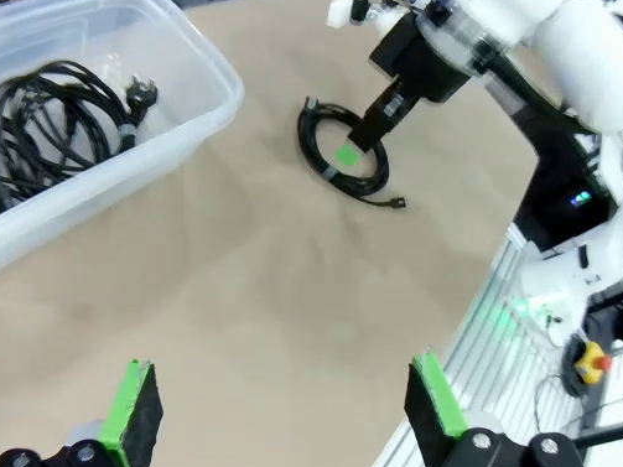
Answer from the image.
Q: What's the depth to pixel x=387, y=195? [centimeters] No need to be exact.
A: Around 62cm
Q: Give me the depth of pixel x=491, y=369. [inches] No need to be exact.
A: Around 32in
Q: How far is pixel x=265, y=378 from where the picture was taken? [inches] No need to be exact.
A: Around 16in
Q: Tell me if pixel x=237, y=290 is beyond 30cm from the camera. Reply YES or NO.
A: YES
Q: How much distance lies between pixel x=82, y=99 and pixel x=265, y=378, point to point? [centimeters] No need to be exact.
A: Around 33cm
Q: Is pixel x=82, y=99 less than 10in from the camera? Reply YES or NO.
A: NO
